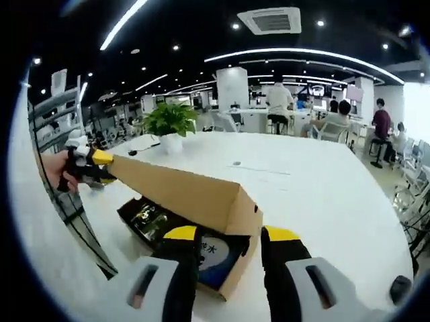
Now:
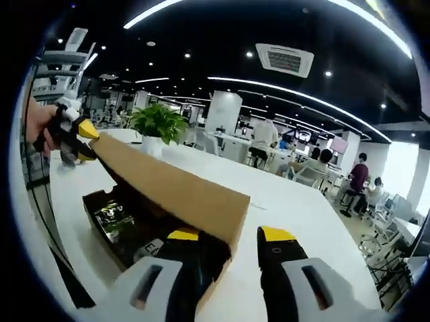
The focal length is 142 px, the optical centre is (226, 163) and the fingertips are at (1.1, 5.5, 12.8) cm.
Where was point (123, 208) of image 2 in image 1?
[155, 208]
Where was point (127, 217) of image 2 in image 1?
[160, 215]
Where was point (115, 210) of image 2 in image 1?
[148, 212]
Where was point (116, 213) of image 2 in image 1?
[150, 214]
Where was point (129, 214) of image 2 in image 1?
[161, 212]
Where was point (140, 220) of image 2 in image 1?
[170, 215]
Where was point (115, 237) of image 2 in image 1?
[152, 235]
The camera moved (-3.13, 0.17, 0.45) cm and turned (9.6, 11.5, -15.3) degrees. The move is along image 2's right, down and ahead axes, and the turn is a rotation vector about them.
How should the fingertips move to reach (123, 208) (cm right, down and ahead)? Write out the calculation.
Same point in image 1: (155, 208)
Lens distortion: too large to triangulate
Depth by eye ≈ 23.2 cm
Right of the camera ≈ -21.7 cm
Down from the camera ≈ 9.4 cm
Offset = (right, down, depth) − fingertips = (-21.7, 9.4, 23.2) − (1.1, 5.5, 12.8) = (-22.8, 3.9, 10.4) cm
Would the fingertips close on that exact spot? no
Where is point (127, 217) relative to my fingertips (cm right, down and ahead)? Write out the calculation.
Same point in image 1: (160, 215)
Lens distortion: too large to triangulate
Depth by eye ≈ 21.4 cm
Right of the camera ≈ -19.5 cm
Down from the camera ≈ 10.6 cm
Offset = (right, down, depth) − fingertips = (-19.5, 10.6, 21.4) − (1.1, 5.5, 12.8) = (-20.6, 5.1, 8.6) cm
Would the fingertips close on that exact spot? no
